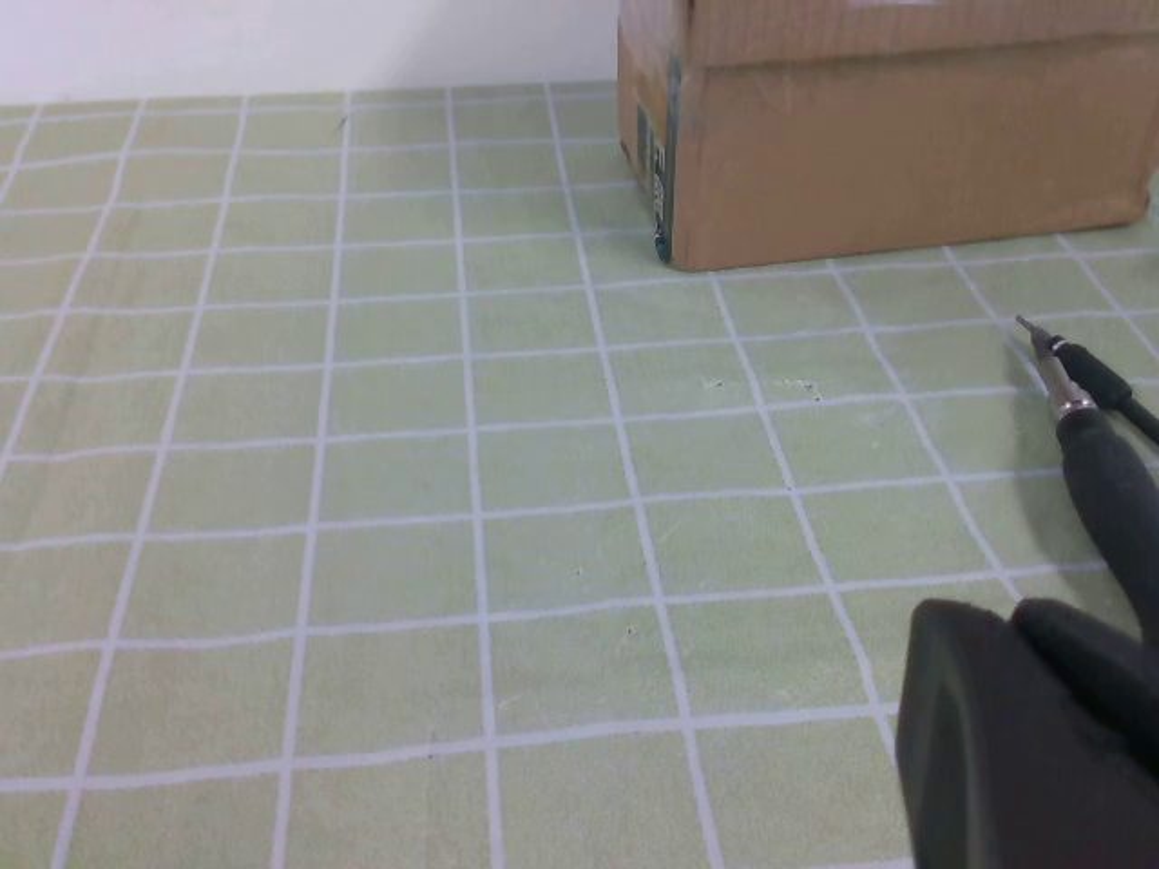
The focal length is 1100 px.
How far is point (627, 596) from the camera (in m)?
0.31
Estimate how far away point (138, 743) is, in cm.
27.4
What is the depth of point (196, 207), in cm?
47.5
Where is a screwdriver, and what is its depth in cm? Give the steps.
Position in the image: (1112, 489)
Edge pixels: (1069, 490), (1136, 455)
Size in the image = √((1136 − 1069)² + (490 − 455)²) = 76 px
Actual size ≈ 2.1 cm
Depth = focal length × actual size ÷ size in the image = 1100 × 2.1 ÷ 76 = 30.4 cm
